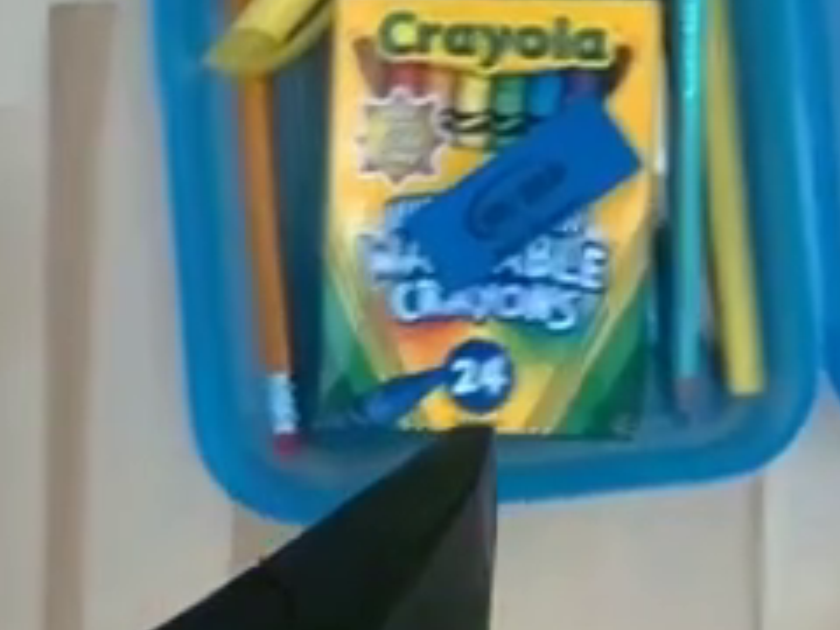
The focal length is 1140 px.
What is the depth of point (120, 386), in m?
0.28
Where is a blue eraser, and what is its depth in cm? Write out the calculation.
Pixel: (530, 183)
Endpoints: (427, 259), (617, 127)
Span in pixels = sqrt((617 - 427)^2 + (259 - 127)^2) = 231 px
Actual span ≈ 5.0 cm
Depth = focal length * actual span / span in pixels = 1140 * 5.0 / 231 = 24.7 cm
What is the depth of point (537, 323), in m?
0.25
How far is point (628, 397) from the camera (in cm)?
25.3
